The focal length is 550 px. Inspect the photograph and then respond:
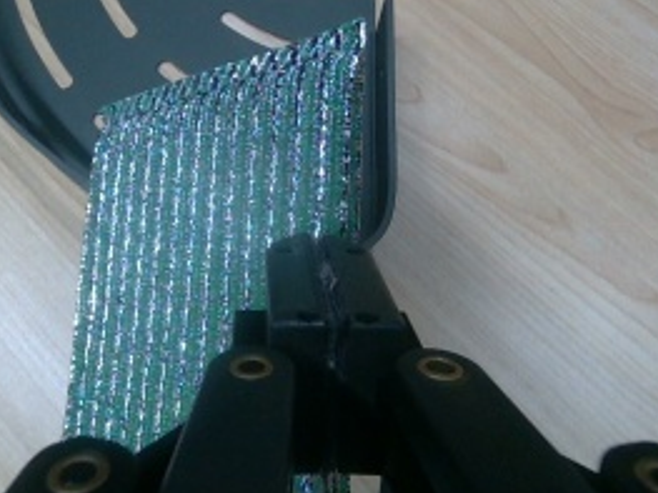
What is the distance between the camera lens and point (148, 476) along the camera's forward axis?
59mm

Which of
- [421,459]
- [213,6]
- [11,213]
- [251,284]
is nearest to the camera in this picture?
[421,459]

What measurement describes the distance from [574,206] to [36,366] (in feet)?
0.806

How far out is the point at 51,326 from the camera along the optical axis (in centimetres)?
22.2

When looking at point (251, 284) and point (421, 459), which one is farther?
point (251, 284)

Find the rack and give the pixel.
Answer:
(156, 21)

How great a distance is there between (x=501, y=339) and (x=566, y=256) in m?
0.047

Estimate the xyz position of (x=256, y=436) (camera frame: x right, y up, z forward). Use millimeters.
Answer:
(-8, -21, 59)

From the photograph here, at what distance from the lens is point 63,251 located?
0.756 ft

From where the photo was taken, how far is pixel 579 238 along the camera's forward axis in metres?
0.253

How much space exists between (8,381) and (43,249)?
0.059 m

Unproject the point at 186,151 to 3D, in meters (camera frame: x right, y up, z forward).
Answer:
(-0.043, 0.029, 0.160)

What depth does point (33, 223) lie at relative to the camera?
232 mm

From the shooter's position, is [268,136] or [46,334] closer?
[268,136]

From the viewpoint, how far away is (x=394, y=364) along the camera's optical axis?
0.251 ft

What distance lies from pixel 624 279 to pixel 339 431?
0.212 m

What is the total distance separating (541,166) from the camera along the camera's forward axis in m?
0.260

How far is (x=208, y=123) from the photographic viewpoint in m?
0.158
